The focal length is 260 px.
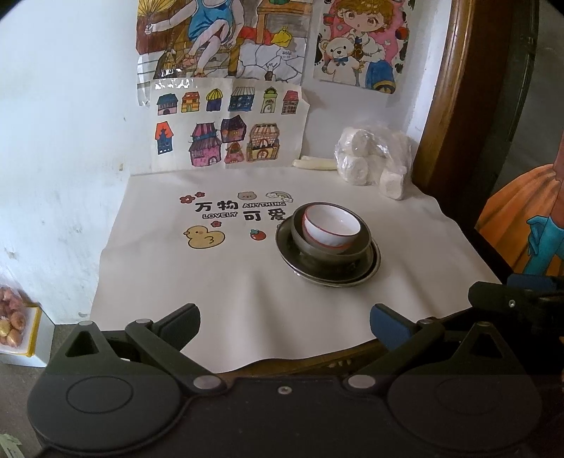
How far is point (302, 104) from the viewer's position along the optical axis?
1.893 feet

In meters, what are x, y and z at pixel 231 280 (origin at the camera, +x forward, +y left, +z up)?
(0.371, 0.074, -0.060)

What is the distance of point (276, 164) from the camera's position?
26.27 inches

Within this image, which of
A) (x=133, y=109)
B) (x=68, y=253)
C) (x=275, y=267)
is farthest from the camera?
(x=68, y=253)

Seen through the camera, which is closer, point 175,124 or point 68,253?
point 175,124

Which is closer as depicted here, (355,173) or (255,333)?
(255,333)

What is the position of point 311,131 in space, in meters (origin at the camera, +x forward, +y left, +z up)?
(0.633, -0.075, 0.282)

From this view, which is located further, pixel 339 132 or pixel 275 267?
pixel 339 132

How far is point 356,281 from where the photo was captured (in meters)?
0.359

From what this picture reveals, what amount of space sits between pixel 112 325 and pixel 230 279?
0.186m

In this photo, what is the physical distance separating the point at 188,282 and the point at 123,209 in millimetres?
258

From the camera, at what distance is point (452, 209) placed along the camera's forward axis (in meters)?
0.748

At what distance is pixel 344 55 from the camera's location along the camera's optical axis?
0.508 metres

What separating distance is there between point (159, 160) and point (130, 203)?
0.145m

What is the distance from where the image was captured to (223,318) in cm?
32.0

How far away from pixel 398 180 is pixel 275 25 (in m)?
0.459

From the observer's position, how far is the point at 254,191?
567 mm

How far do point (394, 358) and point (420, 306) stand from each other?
35.3 cm

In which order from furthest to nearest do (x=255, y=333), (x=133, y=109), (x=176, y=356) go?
(x=133, y=109) > (x=255, y=333) > (x=176, y=356)

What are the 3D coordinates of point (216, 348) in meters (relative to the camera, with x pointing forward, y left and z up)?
(0.286, 0.079, -0.131)

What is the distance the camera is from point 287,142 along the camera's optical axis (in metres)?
0.636

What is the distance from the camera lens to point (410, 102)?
63.0cm

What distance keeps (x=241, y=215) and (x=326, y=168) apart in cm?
30.5
